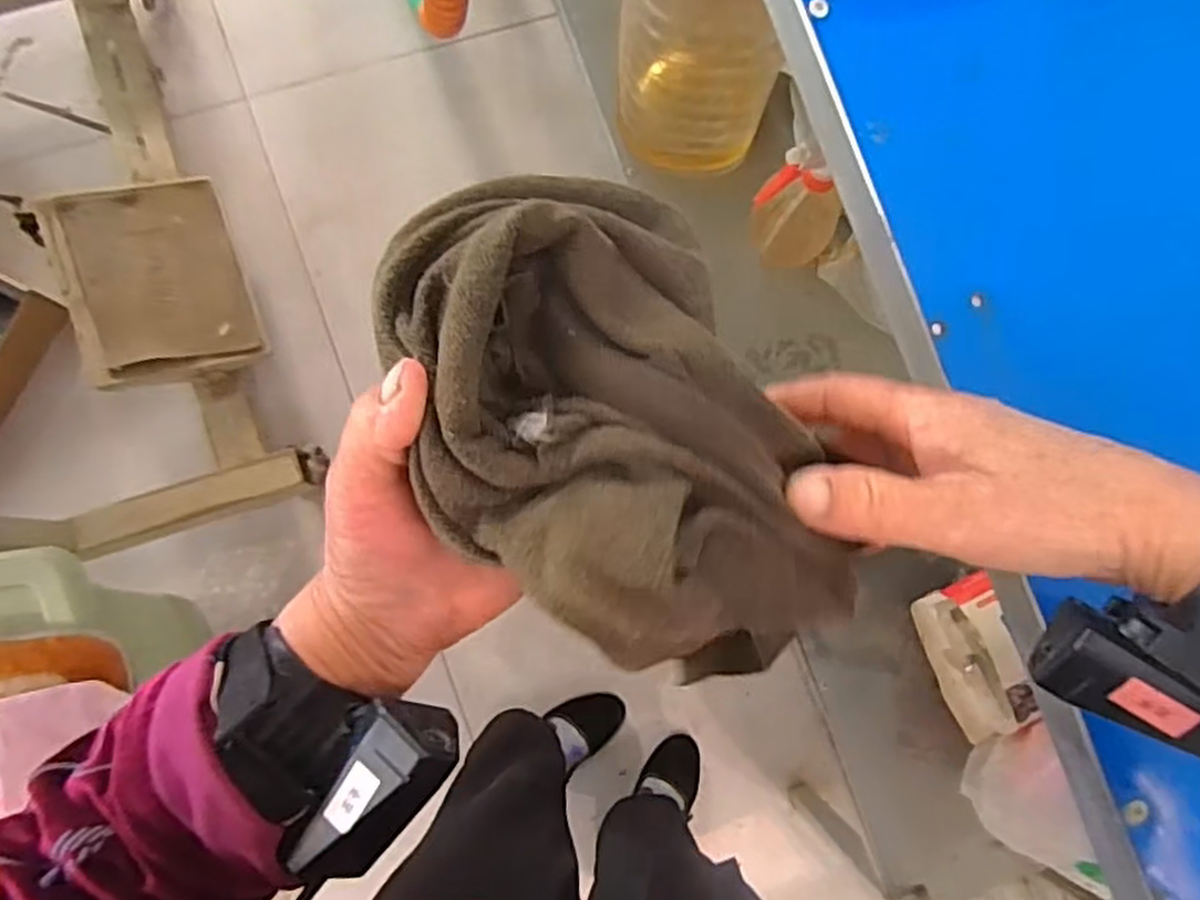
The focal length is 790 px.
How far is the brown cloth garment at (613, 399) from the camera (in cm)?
23.9
